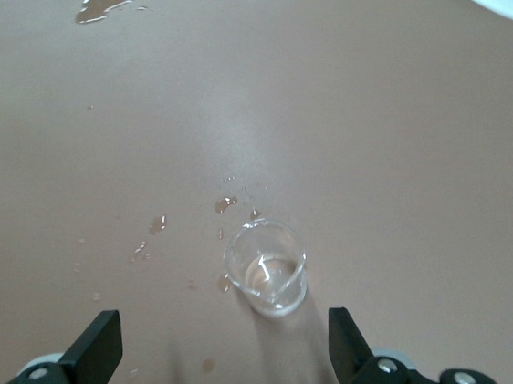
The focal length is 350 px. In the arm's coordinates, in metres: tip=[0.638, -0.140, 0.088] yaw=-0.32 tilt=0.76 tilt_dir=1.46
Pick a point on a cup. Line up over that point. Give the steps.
Cup: at (264, 256)
Spot straight below the gripper: (262, 352)
Gap right in the image ≈ 0.004 m
Gap up in the image ≈ 0.070 m
Image right, in the arm's axes = (cos(yaw), sin(yaw)) = (cos(-0.32), sin(-0.32)) = (0.949, -0.315)
Image up, in the arm's axes = (-sin(yaw), cos(yaw)) = (0.315, 0.949)
Move = gap right * image right + gap up * image up = 0.004 * (0.949, -0.315) + 0.070 * (0.315, 0.949) = (0.026, 0.065) m
Target = tip + move = (0.638, -0.140) + (0.026, 0.065) = (0.664, -0.075) m
Distance to move = sqrt(0.026^2 + 0.065^2) = 0.070 m
Lined up already (within 0.02 m)? 0.070 >= 0.02, so no
